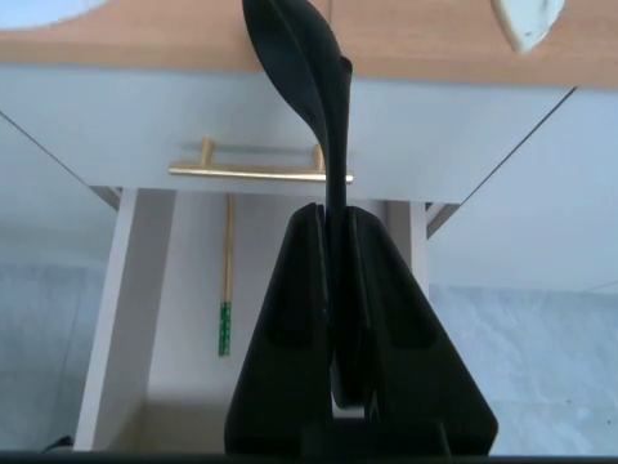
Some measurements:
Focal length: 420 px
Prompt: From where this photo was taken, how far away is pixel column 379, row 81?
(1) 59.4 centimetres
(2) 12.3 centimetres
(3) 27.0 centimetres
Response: (3) 27.0 centimetres

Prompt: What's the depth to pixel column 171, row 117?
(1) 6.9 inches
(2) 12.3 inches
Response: (2) 12.3 inches

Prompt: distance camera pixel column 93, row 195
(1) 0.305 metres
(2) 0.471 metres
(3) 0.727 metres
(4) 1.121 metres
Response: (2) 0.471 metres

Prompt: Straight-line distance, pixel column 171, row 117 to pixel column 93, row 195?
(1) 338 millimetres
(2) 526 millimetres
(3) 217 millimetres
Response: (3) 217 millimetres

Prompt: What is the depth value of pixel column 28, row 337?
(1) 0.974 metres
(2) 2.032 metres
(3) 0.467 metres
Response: (1) 0.974 metres

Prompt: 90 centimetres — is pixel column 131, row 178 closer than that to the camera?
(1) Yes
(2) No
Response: (1) Yes

